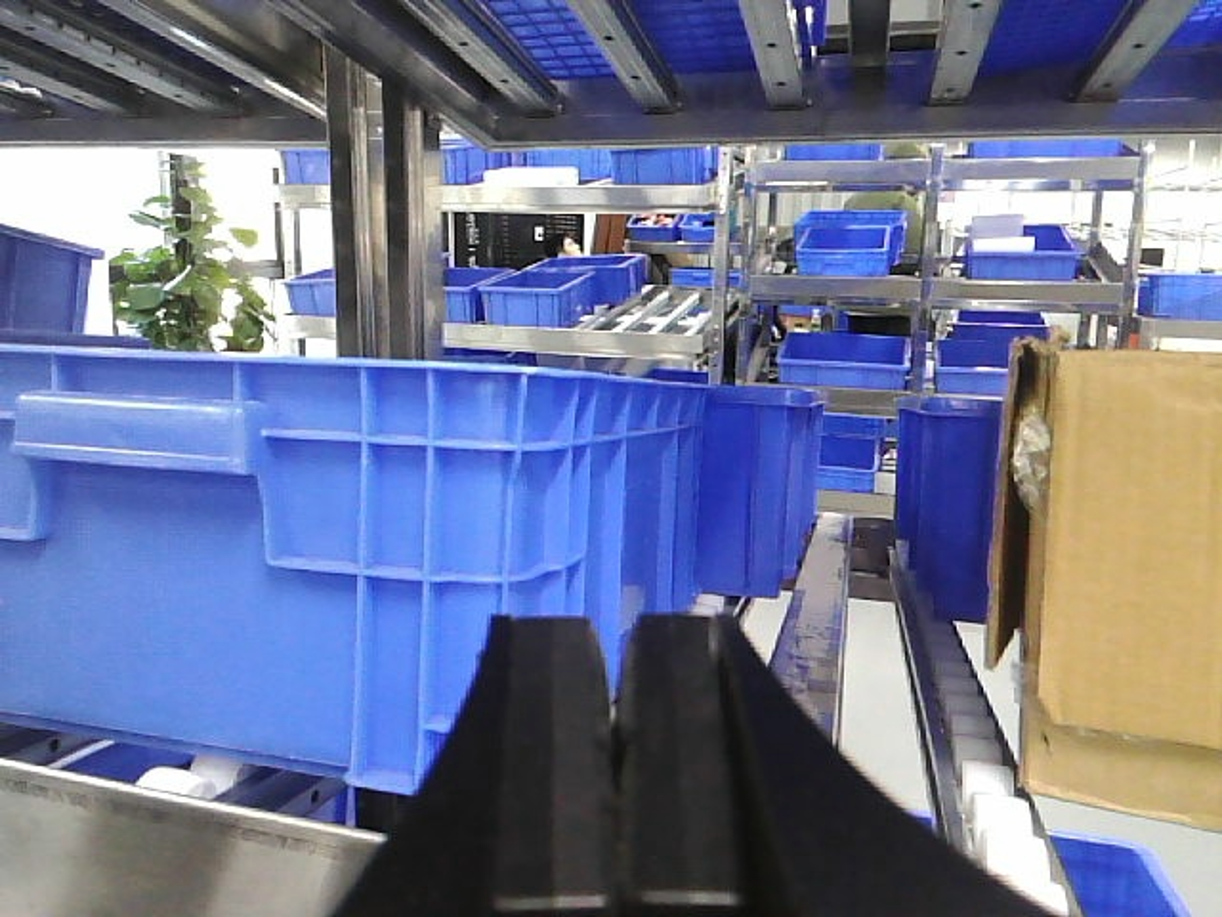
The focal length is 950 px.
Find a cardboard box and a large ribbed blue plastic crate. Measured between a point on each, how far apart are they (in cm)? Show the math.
Cardboard box: pixel (1104, 568), depth ~ 39.3 cm
Large ribbed blue plastic crate: pixel (260, 553), depth ~ 36.3 cm
Offset across the image ~ 33.4 cm
Depth offset = 39.3 - 36.3 = 3.0 cm
Total distance = sqrt(offset across the image**2 + depth offset**2) = sqrt(33.4**2 + 3.0**2) = 33.5 cm
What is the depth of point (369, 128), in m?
1.019
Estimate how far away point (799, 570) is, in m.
0.798
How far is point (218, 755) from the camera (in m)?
0.379
